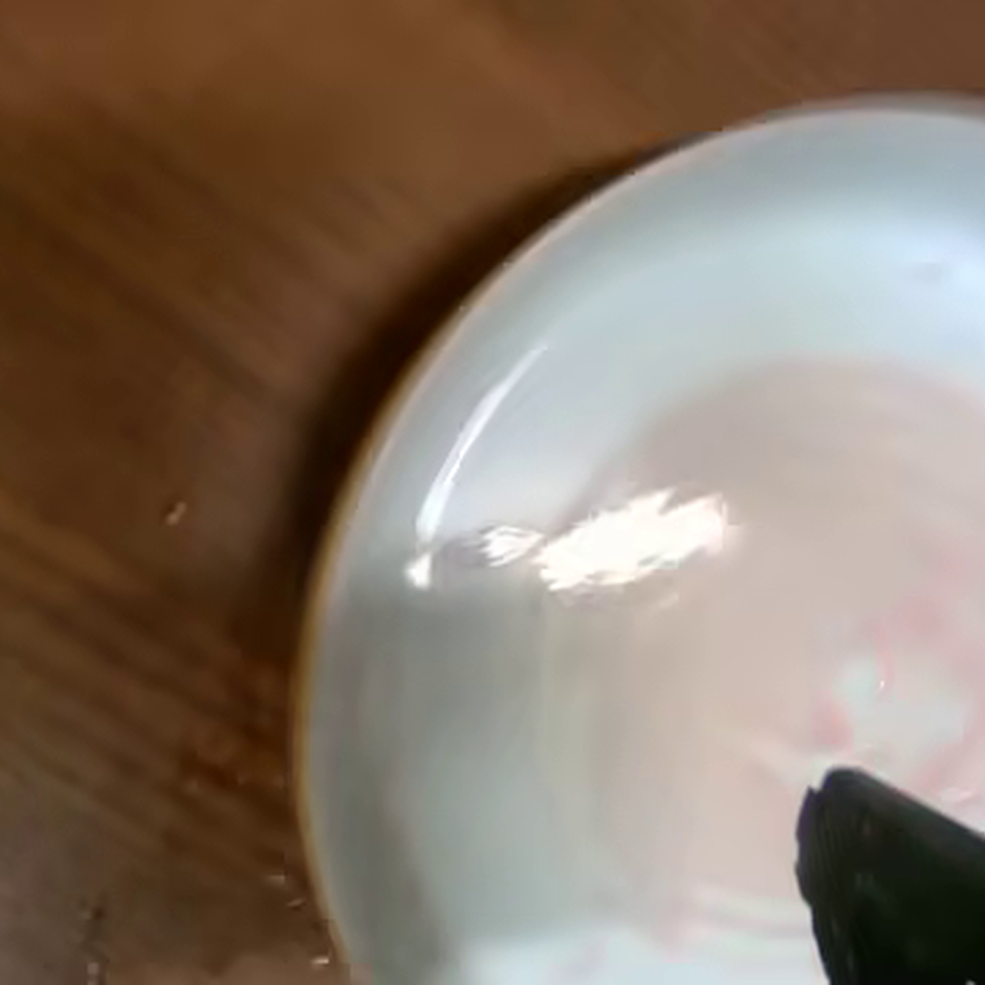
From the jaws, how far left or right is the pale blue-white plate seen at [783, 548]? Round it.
0.08 metres right
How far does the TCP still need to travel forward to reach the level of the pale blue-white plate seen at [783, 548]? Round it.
about 0.07 metres
